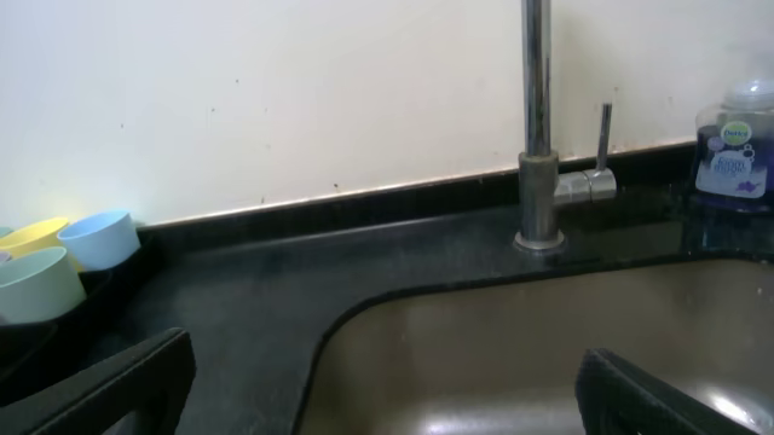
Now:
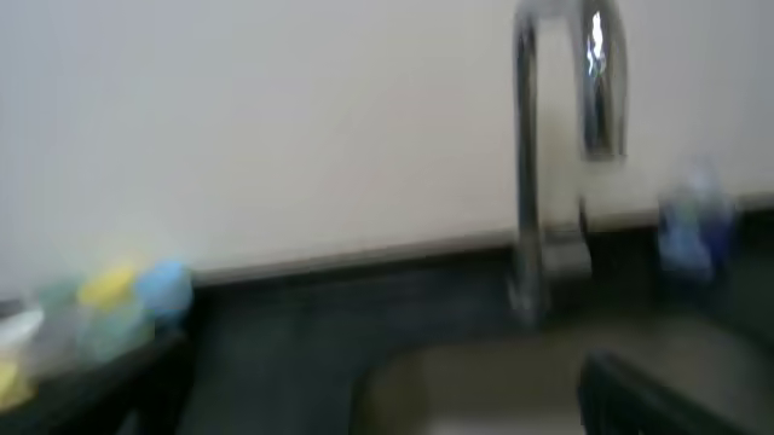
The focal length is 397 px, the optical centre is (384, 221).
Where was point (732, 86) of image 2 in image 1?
out of view
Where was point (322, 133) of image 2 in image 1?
[287, 42]
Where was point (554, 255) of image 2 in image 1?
[570, 184]
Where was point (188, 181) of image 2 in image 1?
[131, 107]
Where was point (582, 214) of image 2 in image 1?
[604, 129]
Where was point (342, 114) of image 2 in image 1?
[311, 16]
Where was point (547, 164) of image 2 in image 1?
[559, 82]
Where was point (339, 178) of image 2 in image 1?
[309, 101]
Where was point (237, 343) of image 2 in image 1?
[183, 295]
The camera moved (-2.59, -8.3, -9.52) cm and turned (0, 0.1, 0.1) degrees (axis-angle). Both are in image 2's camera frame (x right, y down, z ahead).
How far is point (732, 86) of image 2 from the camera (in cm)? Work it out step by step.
In image 1: out of view, so can't triangulate
Estimated depth ≈ 49.8 cm
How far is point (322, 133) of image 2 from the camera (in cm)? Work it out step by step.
In image 1: (287, 42)
Lens distortion: small
Corrected for the turn = (287, 42) rotated by (0, -0.1, -0.1) degrees = (286, 42)
Disparity in y = 42 - 133 = -91 px
Pixels from centre = 42 - 221 = -179 px
Depth = (focal length × move down - pixels from centre × move ahead) / disparity = (397 × (-8.3) - (-179) × (-9.52)) / (-91) = (-3295.1 - 1704.08) / (-91) = -4999.18 / (-91) = 54.9 cm
